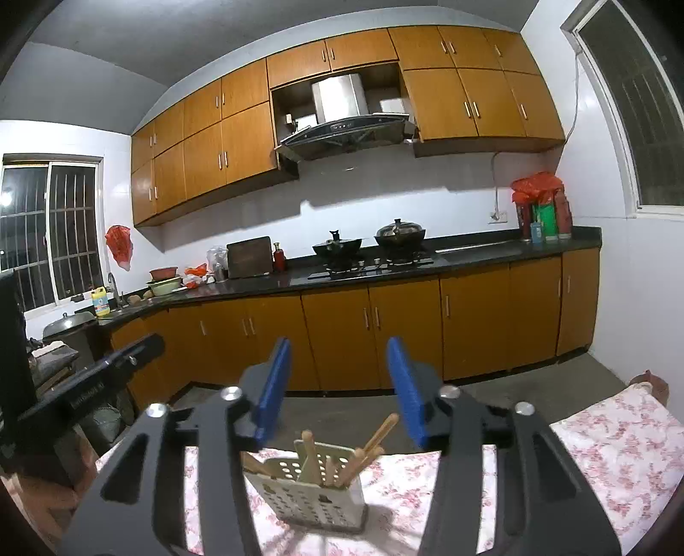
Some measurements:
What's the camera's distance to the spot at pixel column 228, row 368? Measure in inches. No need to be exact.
66 in from the camera.

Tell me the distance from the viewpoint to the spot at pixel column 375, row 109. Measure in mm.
Around 1684 mm.

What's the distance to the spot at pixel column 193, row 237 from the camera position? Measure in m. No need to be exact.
Close to 2.19 m.

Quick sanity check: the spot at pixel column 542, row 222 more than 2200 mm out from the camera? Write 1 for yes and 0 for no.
0

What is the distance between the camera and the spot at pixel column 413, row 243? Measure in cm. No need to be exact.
The spot at pixel column 413, row 243 sits about 151 cm away.

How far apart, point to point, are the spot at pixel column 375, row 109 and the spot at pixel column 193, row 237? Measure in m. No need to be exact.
I'd say 1.94 m.

